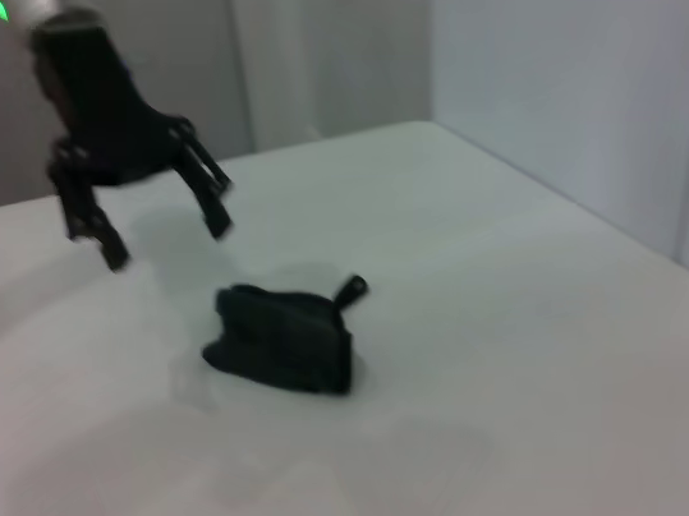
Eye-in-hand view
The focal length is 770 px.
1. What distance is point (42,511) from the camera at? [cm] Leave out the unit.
42.9
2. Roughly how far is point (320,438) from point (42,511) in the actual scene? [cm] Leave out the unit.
16.0
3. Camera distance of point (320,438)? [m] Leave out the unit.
0.469
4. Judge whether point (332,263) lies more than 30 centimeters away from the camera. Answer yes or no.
Yes.
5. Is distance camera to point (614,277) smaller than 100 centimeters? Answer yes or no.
Yes.
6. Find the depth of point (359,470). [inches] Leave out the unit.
17.5
